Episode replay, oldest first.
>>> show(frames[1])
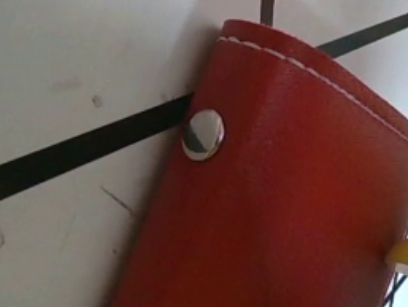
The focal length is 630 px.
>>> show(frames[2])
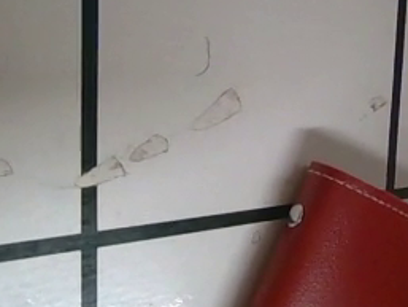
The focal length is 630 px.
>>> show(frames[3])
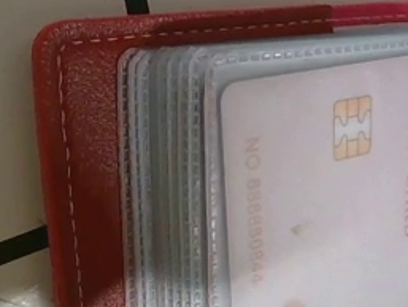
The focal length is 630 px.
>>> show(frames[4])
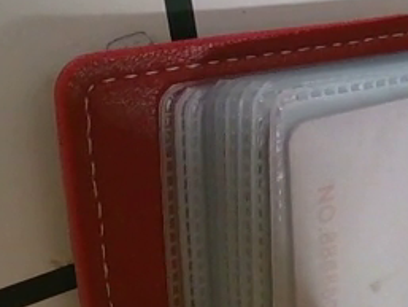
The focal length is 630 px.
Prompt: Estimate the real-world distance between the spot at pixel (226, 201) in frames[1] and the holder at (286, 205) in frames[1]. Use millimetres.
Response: Approximately 11 millimetres.

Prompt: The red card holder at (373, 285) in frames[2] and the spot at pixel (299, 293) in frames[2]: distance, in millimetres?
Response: Approximately 23 millimetres.

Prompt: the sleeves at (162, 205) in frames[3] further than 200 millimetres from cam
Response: Nope

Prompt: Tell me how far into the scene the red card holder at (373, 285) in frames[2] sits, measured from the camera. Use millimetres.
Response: 175 millimetres.

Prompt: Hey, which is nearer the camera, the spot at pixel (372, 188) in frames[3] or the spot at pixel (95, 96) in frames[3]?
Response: Pretty sure it's the spot at pixel (95, 96) in frames[3].

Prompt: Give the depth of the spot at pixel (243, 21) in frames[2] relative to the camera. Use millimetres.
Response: I'd say 161 millimetres.

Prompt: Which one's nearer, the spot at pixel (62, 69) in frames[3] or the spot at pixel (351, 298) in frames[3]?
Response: That's the spot at pixel (62, 69) in frames[3].

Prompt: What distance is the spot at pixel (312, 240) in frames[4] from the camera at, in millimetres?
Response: It's about 86 millimetres away.

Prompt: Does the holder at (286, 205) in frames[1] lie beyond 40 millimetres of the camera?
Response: Yep

